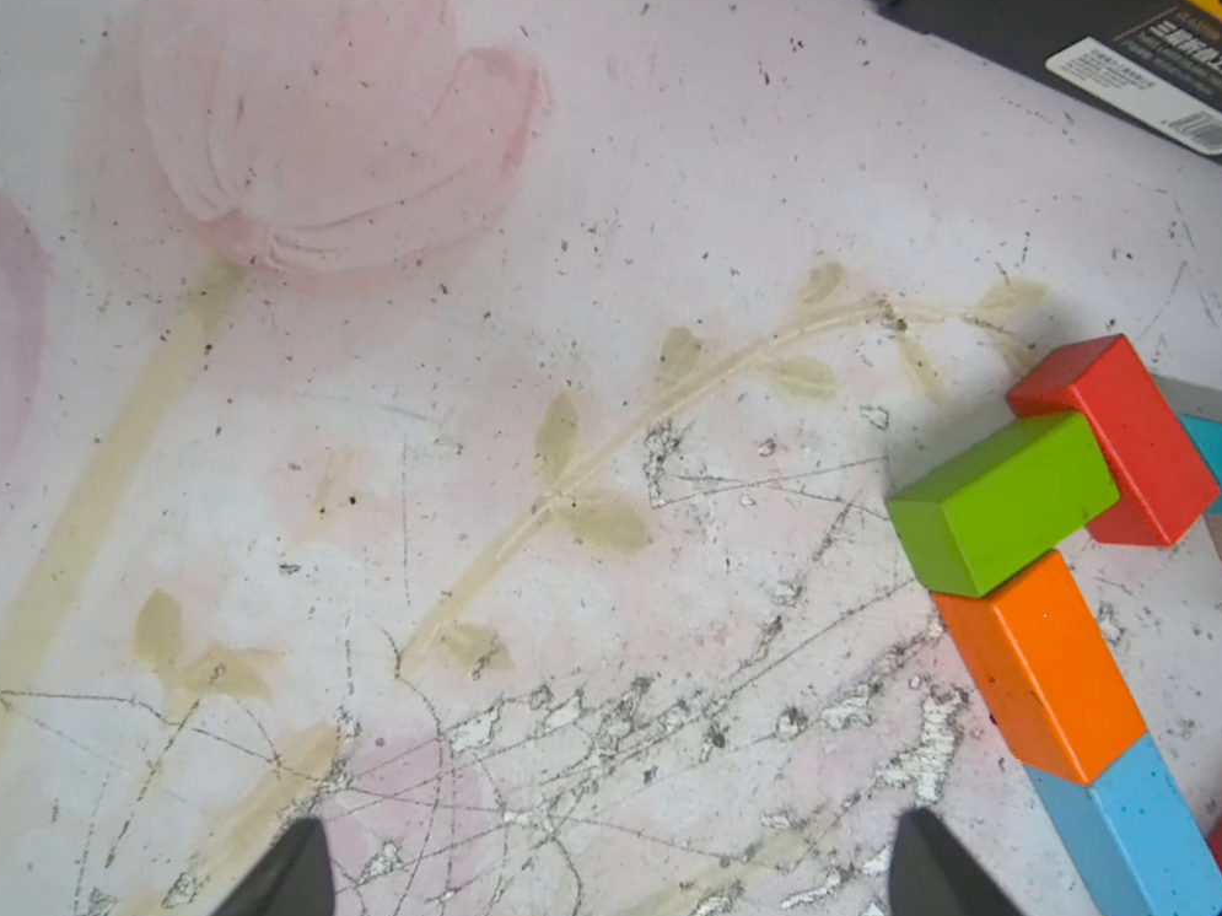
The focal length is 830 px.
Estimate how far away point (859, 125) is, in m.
0.284
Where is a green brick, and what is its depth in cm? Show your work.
Pixel: (1018, 492)
Edge pixels: (910, 562), (1099, 447)
Size in pixels = √((1099 − 910)² + (562 − 447)²) = 221 px
Physical size ≈ 6.7 cm
Distance from the camera = focal length × physical size / size in pixels = 830 × 6.7 / 221 = 25.2 cm
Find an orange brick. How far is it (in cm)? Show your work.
Pixel: (1027, 636)
Edge pixels: (1002, 586), (1097, 775)
Size in pixels = √((1097 − 1002)² + (775 − 586)²) = 212 px
Physical size ≈ 6.0 cm
Distance from the camera = focal length × physical size / size in pixels = 830 × 6.0 / 212 = 23.5 cm
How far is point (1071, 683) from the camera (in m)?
0.246
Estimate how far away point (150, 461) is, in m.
0.216
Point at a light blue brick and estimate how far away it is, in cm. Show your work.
Pixel: (1150, 871)
Edge pixels: (1080, 873), (1192, 816)
Size in pixels = √((1192 − 1080)² + (873 − 816)²) = 126 px
Physical size ≈ 3.7 cm
Distance from the camera = focal length × physical size / size in pixels = 830 × 3.7 / 126 = 24.4 cm
